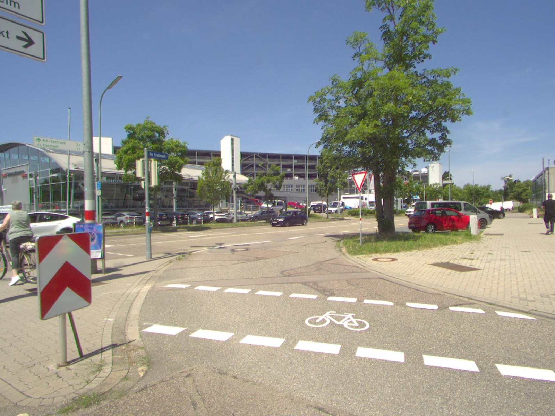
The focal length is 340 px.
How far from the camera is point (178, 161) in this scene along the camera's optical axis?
963 inches

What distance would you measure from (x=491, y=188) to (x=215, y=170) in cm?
5946

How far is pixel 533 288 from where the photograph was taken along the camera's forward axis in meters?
6.51

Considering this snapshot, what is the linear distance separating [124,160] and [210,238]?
28.0 feet

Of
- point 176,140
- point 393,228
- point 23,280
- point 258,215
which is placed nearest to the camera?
point 23,280

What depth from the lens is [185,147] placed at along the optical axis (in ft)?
83.0

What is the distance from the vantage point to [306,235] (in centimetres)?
2147

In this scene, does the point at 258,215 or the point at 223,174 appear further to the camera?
the point at 258,215

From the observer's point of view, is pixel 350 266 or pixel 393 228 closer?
pixel 350 266

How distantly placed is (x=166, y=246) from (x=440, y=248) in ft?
37.4

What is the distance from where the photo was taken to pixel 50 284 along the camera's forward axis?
291 inches

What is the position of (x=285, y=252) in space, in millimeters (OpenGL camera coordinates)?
(313, -1615, -12677)

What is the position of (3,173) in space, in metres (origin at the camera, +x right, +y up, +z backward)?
(-49.42, 5.92, -63.47)

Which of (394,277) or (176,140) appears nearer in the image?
(394,277)

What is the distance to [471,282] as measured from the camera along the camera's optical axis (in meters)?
7.17

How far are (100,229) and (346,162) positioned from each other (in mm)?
10023

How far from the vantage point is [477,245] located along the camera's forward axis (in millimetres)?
12913

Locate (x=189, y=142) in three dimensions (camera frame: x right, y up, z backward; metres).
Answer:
(-6.51, 4.67, -25.71)

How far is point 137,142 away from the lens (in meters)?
24.1

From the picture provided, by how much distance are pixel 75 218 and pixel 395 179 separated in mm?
16412

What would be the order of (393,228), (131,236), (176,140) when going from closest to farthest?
(393,228) < (131,236) < (176,140)

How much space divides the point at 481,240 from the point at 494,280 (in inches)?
320

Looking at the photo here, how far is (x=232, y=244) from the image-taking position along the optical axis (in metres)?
15.7
